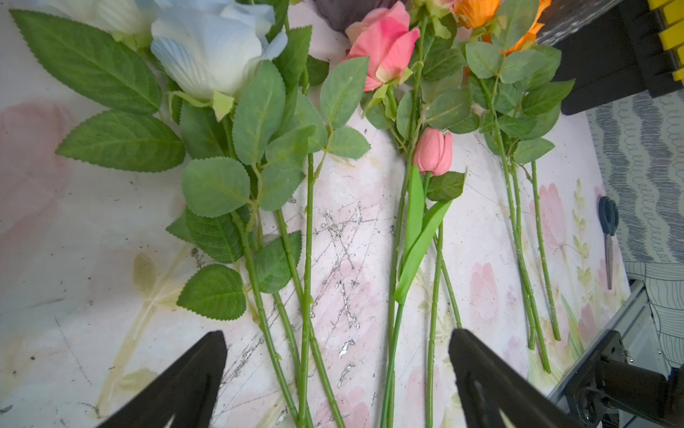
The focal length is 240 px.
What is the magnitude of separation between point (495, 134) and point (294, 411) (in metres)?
0.36

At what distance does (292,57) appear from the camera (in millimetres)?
145

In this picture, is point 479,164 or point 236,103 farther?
point 479,164

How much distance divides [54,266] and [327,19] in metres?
0.28

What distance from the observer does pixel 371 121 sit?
0.823ft

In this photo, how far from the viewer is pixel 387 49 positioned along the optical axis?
20.8 cm

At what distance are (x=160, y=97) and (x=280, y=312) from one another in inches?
6.19

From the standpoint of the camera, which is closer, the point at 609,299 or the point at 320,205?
the point at 320,205

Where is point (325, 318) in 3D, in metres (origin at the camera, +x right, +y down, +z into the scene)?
(-0.011, 0.088, 0.205)

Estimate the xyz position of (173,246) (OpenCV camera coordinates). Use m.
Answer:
(-0.112, 0.024, 0.163)

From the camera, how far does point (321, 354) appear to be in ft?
0.65

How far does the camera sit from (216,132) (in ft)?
0.55

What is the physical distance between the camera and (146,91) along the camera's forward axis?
0.464ft

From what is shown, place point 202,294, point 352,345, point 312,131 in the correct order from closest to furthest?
point 202,294
point 312,131
point 352,345

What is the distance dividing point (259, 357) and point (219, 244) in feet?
0.28

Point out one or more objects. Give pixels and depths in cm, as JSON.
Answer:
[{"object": "pink tulip", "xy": [433, 152], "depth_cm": 22.7}]

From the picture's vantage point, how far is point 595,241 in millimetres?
456

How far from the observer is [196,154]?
158 millimetres
